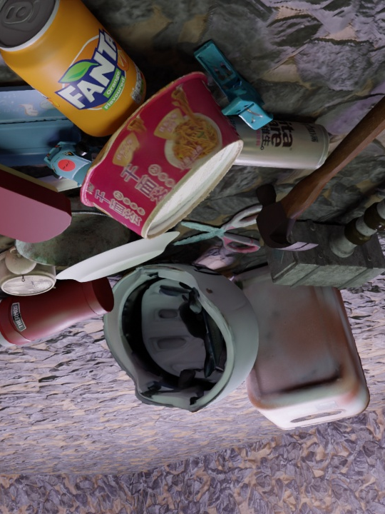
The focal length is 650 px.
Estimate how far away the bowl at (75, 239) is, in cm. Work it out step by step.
Edge pixels: (20, 254), (110, 217)
Physical size ≈ 13.2 cm
Apparent size = √((110 - 20)² + (254 - 217)²) = 97 px
Distance = focal length × physical size / apparent size = 650 × 13.2 / 97 = 88.5 cm
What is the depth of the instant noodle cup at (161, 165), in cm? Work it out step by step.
Edge pixels: (80, 201), (206, 75)
Physical size ≈ 17.9 cm
Apparent size = √((206 - 80)² + (201 - 75)²) = 178 px
Distance = focal length × physical size / apparent size = 650 × 17.9 / 178 = 65.4 cm
